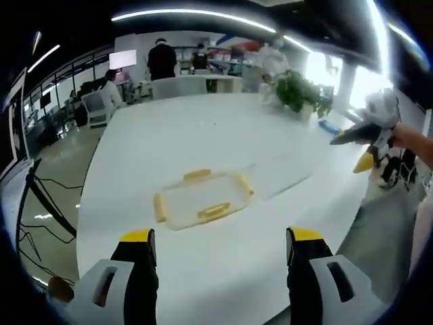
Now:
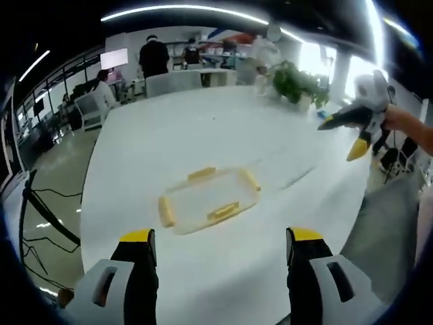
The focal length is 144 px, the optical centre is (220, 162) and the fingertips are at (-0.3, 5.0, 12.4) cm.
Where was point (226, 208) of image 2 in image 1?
[215, 208]
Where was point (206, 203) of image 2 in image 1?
[198, 202]
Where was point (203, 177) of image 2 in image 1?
[198, 178]
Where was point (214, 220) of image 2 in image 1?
[204, 218]
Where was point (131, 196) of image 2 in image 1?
[129, 192]
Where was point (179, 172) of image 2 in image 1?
[176, 172]
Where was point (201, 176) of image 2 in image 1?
[196, 177]
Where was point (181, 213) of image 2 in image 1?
[174, 210]
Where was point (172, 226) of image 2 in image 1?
[165, 221]
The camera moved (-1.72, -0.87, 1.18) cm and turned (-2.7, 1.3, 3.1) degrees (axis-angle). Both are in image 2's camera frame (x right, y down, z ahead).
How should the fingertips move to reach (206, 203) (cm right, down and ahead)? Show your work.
Match in image 1: (198, 202)
Lens distortion: small
Without the rotation = (198, 202) rotated by (2.7, -1.3, -3.1) degrees = (197, 196)
Shift in x = 197 − 206 = -9 px, too small to triangulate
Estimated depth ≈ 26.8 cm
Right of the camera ≈ -2.9 cm
Down from the camera ≈ 7.9 cm
From the fingertips = (right, down, depth) − fingertips = (-2.9, 7.9, 26.8) − (-0.3, 5.0, 12.4) = (-2.6, 2.9, 14.4) cm
Between the fingers? no
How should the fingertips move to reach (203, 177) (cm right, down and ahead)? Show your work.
Match in image 1: (198, 178)
Lens distortion: small
Without the rotation = (198, 178) rotated by (2.7, -1.3, -3.1) degrees = (195, 172)
Shift in x = 195 − 203 = -8 px, too small to triangulate
Estimated depth ≈ 30.5 cm
Right of the camera = (x − centre x) × depth ÷ focal length = (203 − 220) × 30.5 ÷ 144 = -3.6 cm
Down from the camera = (y − centre y) × depth ÷ focal length = (177 − 162) × 30.5 ÷ 144 = 3.2 cm
From the fingertips = (right, down, depth) − fingertips = (-3.6, 3.2, 30.5) − (-0.3, 5.0, 12.4) = (-3.3, -1.8, 18.1) cm
Between the fingers? no
